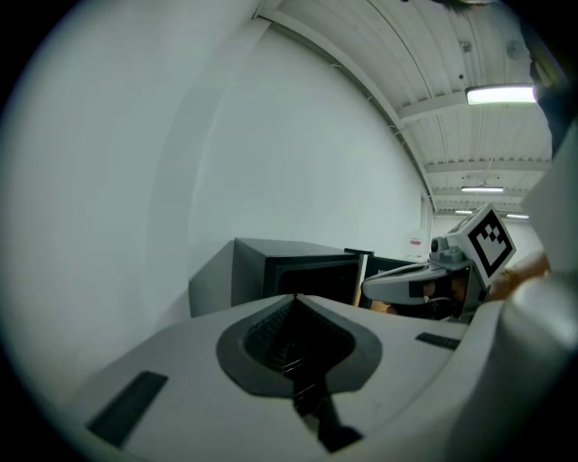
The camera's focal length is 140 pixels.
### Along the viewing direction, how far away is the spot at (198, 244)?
46.4 centimeters

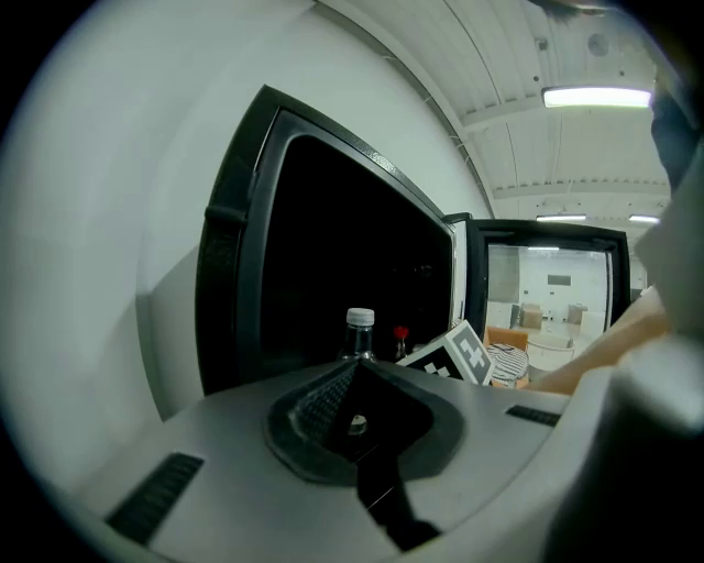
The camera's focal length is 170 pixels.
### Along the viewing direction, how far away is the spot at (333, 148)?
11.8 centimeters

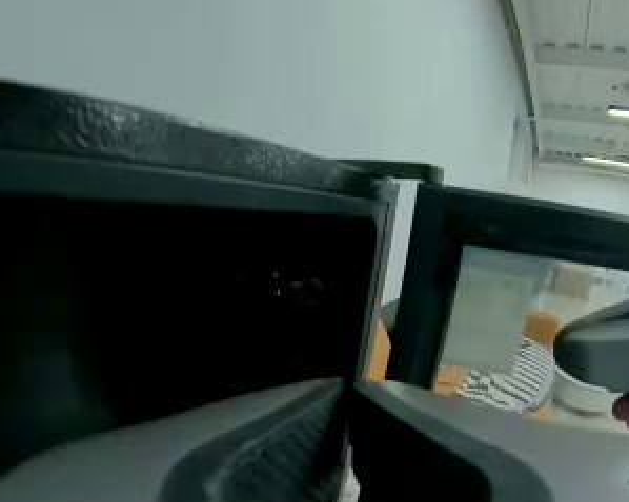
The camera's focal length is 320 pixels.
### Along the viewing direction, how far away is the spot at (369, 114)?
82.9 centimeters

